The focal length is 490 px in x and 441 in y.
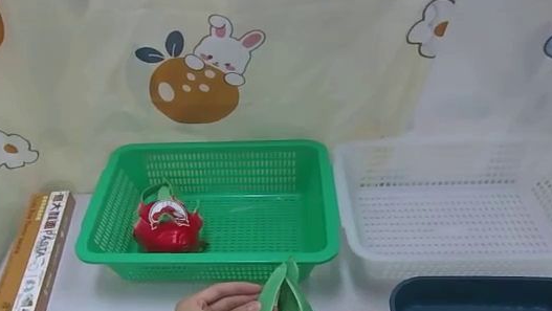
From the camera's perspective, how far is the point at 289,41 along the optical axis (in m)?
0.647

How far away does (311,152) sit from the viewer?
0.786 metres

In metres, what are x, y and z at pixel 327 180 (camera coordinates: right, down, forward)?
(0.074, 0.040, 0.716)

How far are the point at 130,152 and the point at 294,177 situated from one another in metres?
0.275

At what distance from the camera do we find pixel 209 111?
2.426 feet

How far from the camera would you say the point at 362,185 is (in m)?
0.841

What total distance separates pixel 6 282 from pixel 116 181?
22.7 cm

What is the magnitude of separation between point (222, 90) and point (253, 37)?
102 mm

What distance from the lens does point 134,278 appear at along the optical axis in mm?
672

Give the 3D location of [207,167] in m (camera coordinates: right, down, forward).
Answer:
(-0.114, 0.023, 0.806)

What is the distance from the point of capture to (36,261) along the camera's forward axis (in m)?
0.687

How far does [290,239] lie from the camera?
772 mm

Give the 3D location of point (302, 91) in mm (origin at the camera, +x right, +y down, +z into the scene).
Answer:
(36, -101, 715)

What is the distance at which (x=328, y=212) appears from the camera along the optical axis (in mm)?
666

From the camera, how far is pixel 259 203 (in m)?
0.822
